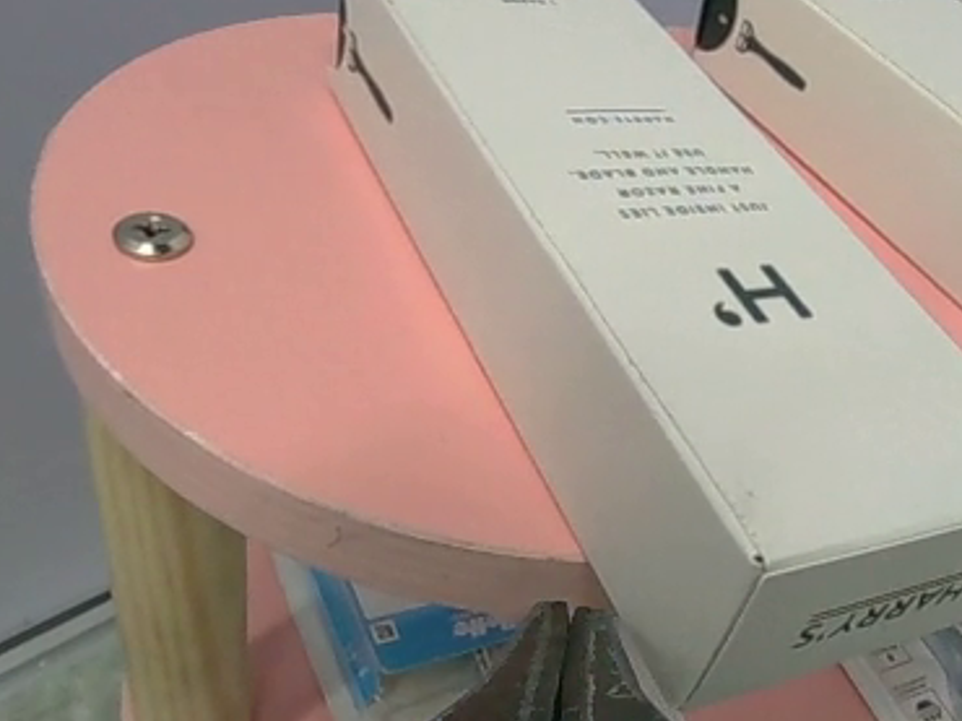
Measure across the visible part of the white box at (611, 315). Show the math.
True size ≈ 6.5 cm
Endpoints: (507, 411), (782, 160)
Size in the image = √((782 - 507)² + (411 - 160)²) = 372 px
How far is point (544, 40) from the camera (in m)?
0.187
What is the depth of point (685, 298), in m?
0.144
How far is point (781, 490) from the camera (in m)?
0.123
